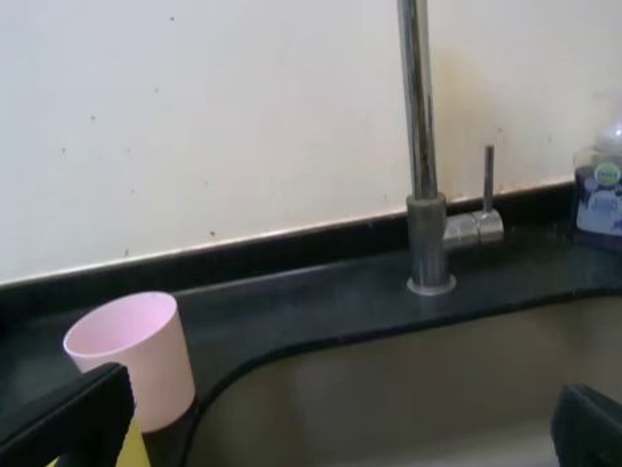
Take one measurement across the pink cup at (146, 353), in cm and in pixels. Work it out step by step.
True size ~ 10.1 cm
Endpoints: (99, 306), (191, 398)
Apparent size = sqrt((191 - 99)**2 + (398 - 306)**2) = 130 px
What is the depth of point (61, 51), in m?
0.433
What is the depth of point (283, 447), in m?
0.396
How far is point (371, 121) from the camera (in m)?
0.488
